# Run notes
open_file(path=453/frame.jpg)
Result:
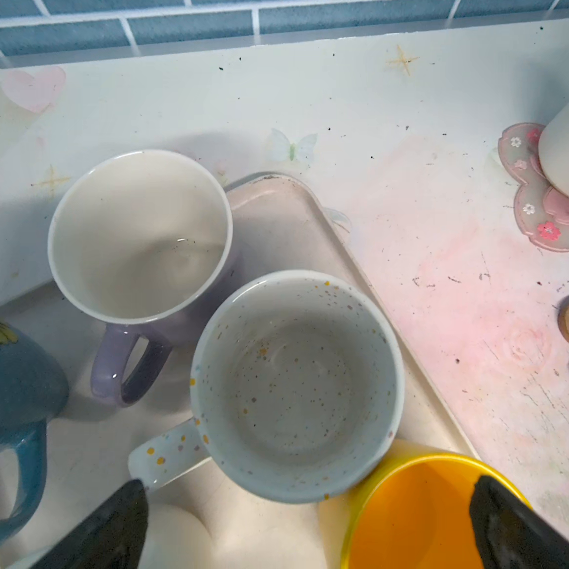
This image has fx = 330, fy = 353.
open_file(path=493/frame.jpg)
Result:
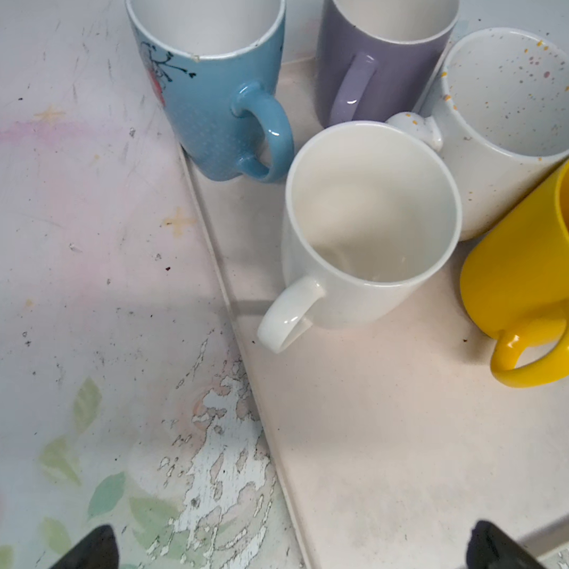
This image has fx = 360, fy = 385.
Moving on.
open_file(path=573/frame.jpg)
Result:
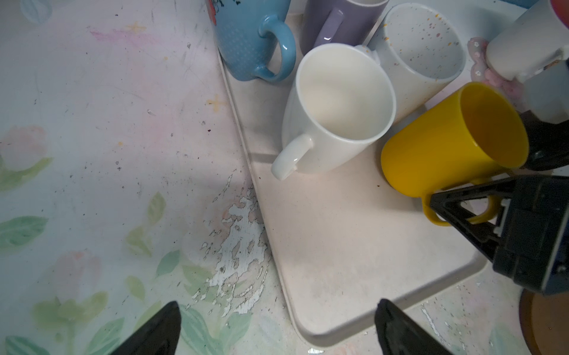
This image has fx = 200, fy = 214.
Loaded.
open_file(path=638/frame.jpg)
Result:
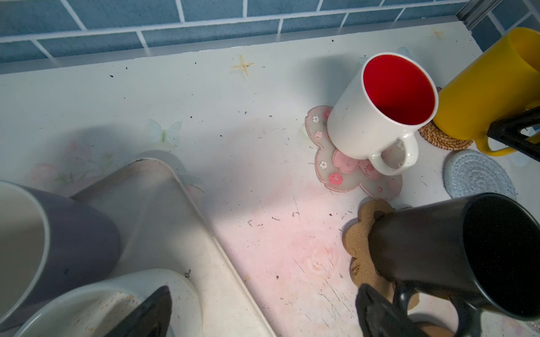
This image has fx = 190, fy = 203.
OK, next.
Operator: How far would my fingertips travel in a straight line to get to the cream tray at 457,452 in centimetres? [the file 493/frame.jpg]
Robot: It's 18.0 cm.
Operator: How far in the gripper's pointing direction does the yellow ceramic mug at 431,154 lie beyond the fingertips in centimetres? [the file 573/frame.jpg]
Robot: It's 11.9 cm.
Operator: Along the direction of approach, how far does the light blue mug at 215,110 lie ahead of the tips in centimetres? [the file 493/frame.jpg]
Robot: The light blue mug at 215,110: 16.7 cm.
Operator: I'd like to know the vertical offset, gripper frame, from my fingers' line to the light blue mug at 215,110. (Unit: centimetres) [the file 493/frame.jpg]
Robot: Just 9.7 cm up.
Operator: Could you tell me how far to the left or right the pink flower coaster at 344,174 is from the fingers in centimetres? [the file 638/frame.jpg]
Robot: Close to 10.7 cm to the right.
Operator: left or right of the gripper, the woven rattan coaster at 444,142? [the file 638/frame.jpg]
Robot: Easy: right.
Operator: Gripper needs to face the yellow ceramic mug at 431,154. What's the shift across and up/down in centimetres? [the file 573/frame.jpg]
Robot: Jog 14.5 cm to the right and 3.1 cm up.
